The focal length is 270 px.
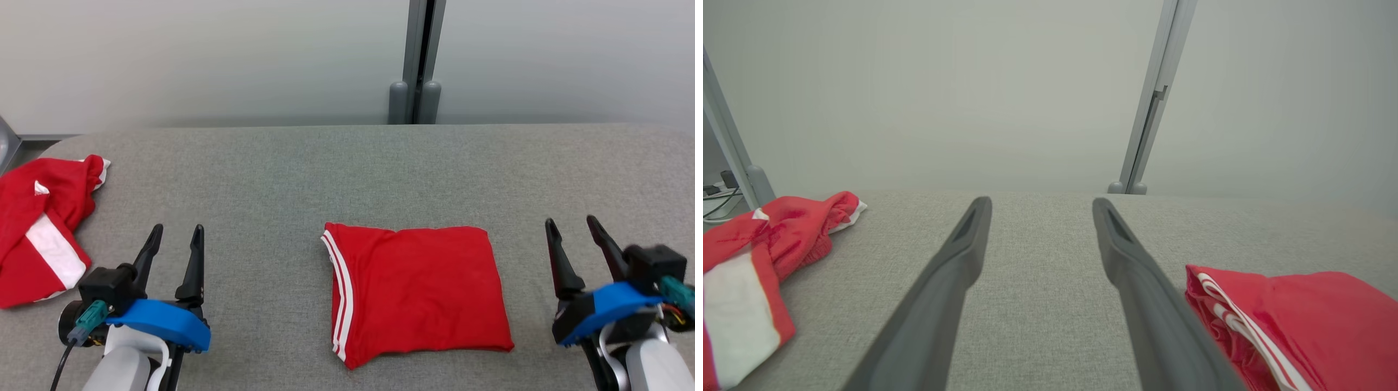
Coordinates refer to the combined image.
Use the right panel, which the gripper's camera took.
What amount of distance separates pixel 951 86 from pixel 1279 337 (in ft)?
2.165

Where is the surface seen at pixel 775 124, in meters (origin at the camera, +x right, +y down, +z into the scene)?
(-0.663, -0.154, 0.613)

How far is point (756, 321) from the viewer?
0.177 m

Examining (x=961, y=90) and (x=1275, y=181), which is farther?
(x=1275, y=181)

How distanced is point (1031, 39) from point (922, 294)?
23.65 inches

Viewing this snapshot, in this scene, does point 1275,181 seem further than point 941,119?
Yes

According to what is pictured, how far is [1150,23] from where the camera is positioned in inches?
21.86

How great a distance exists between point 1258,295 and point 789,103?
2.991 ft

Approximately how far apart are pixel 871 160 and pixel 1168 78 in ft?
2.502

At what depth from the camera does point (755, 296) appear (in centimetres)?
19.0

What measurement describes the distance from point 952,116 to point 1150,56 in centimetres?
47.4

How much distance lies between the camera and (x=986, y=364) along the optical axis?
0.620ft

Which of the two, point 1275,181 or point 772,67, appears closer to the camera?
point 772,67

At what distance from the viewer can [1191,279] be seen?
23.1 centimetres

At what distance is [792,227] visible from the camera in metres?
0.245

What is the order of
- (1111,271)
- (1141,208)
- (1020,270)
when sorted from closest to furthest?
(1111,271)
(1020,270)
(1141,208)

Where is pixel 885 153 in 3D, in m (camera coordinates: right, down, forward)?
(-0.419, -0.086, 0.671)

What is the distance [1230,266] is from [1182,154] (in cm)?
49.0

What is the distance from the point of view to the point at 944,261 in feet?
0.242

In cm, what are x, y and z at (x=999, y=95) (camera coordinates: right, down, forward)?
(-11.5, -21.3, 61.4)

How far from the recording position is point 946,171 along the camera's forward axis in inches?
27.79

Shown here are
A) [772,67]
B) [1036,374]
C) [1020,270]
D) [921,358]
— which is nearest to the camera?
[921,358]

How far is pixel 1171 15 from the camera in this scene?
55.0cm
